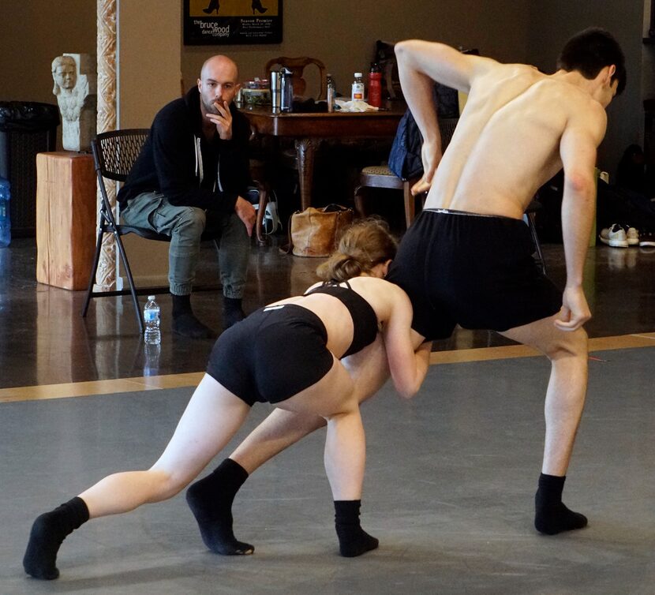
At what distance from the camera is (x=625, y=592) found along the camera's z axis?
4.33m

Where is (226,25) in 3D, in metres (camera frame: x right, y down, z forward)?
(-0.83, -2.22, 16.98)

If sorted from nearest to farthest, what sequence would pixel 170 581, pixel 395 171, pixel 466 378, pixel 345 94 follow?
1. pixel 170 581
2. pixel 466 378
3. pixel 395 171
4. pixel 345 94

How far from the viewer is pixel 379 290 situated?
465 centimetres

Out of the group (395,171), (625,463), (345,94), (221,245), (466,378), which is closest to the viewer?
(625,463)

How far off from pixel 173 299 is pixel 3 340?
810mm

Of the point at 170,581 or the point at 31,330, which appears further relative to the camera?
the point at 31,330

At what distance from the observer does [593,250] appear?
1346 centimetres

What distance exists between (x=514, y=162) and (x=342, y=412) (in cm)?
70

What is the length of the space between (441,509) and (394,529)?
0.94 feet

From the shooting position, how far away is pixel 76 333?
28.8ft

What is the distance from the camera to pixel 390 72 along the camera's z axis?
52.6 ft

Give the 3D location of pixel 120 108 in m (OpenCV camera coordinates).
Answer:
(-1.02, -0.93, 10.29)

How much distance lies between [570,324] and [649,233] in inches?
384

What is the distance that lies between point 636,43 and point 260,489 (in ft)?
40.4

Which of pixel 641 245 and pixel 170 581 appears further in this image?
pixel 641 245

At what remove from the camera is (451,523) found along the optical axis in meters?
4.99

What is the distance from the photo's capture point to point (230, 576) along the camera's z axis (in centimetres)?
438

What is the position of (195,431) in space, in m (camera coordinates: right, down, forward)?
(-0.28, 0.28, 4.36)

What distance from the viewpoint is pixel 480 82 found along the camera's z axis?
4823 mm

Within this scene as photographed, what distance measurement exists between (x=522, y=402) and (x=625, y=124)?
10.7 m

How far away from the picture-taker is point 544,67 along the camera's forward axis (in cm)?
1880

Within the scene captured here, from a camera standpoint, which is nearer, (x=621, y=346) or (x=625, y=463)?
(x=625, y=463)
